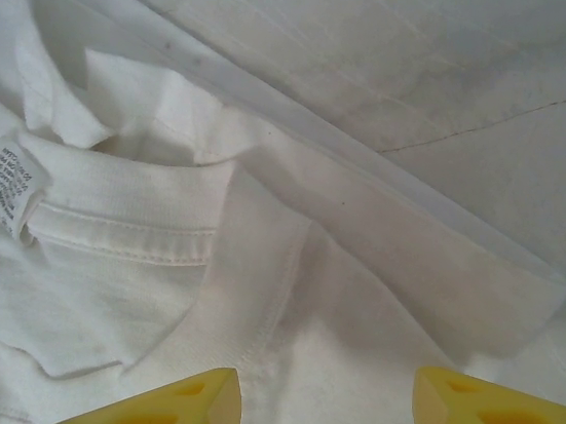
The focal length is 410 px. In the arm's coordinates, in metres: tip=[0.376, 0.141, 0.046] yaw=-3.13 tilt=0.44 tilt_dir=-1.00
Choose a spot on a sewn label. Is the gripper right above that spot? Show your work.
Sewn label: at (16, 194)
Spot straight below the gripper: (344, 352)
Offset right in the image ≈ -0.096 m
Offset up in the image ≈ 0.046 m
Image right, in the arm's axes = (cos(yaw), sin(yaw)) = (cos(-3.13), sin(-3.13)) = (-1.000, -0.012)
Image up, in the arm's axes = (-sin(yaw), cos(yaw)) = (0.012, -1.000)
Move = offset right × image right + offset up × image up = -0.096 × (-1.000, -0.012) + 0.046 × (0.012, -1.000) = (0.097, -0.045) m
Target = tip + move = (0.376, 0.141) + (0.097, -0.045) = (0.473, 0.096) m
Distance to move = √(0.097² + (-0.045)²) = 0.107 m
Lined up (within 0.02 m)? 0.107 ≥ 0.02, so no
